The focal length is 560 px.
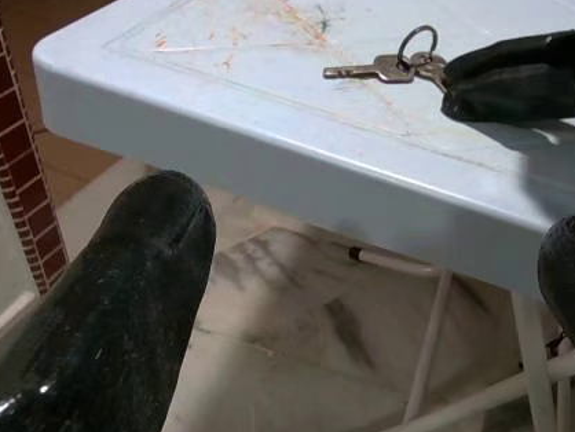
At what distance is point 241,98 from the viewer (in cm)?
26.5

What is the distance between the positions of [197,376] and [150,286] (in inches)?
35.52

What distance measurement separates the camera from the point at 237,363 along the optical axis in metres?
0.947

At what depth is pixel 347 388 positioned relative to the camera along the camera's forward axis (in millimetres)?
921

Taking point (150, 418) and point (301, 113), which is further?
point (301, 113)

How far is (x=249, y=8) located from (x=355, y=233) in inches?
6.47

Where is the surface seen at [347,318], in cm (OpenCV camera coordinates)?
(10.9, 18.4, 101.0)

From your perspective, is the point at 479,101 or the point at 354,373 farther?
the point at 354,373

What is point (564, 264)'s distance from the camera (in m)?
0.091

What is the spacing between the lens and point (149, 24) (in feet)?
1.017

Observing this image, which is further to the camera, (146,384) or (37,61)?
(37,61)

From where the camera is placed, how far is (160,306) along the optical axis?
0.077 meters

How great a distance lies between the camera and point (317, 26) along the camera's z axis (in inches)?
12.85

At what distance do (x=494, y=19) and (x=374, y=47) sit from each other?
10.8 cm

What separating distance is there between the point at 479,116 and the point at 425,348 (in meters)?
0.649

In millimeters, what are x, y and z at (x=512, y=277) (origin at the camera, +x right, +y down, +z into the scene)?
(97, 26, 233)

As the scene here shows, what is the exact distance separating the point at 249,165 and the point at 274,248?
871mm

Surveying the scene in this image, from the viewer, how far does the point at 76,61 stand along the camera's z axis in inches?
10.86

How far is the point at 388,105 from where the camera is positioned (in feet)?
0.884

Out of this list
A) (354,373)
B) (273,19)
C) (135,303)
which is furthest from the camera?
(354,373)

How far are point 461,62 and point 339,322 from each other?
78.4 centimetres

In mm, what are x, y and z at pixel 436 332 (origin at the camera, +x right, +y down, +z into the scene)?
(234, 182, 864)

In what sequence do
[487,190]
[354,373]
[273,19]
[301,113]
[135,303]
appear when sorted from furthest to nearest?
[354,373] → [273,19] → [301,113] → [487,190] → [135,303]
